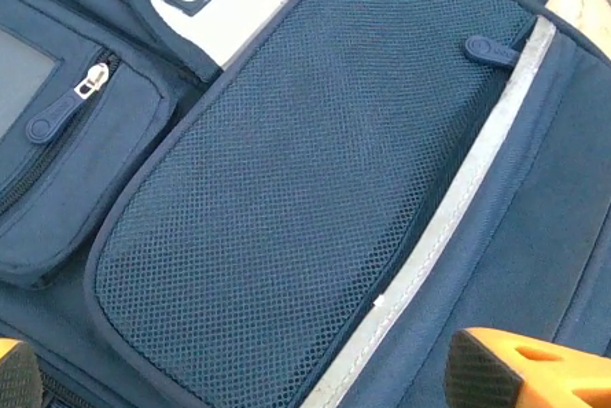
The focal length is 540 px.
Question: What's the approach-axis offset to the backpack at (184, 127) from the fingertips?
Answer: About 0.137 m, forward only.

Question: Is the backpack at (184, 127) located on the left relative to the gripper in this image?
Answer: yes

